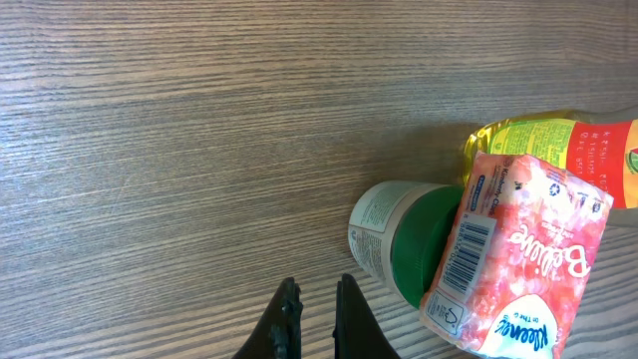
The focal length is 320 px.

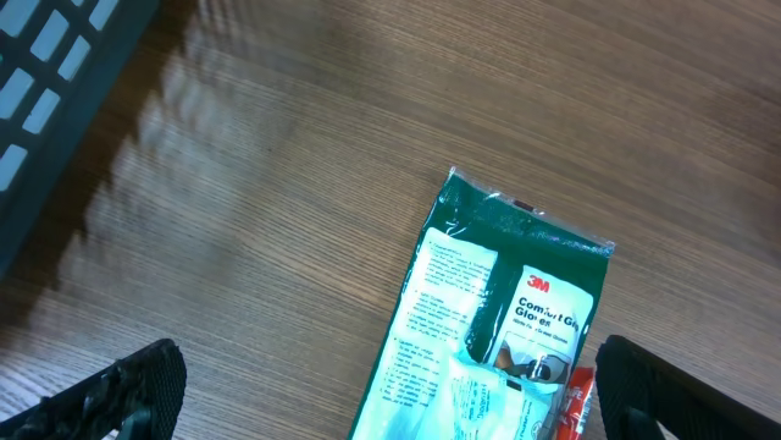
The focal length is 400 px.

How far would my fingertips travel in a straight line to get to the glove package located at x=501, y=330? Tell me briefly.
About 190 mm from the glove package located at x=501, y=330.

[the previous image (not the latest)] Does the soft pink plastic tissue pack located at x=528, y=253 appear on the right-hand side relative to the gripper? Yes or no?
Yes

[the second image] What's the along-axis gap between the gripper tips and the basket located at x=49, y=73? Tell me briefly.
Close to 174 mm.

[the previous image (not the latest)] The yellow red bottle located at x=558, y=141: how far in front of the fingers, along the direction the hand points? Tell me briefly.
The yellow red bottle located at x=558, y=141 is 95 mm ahead.

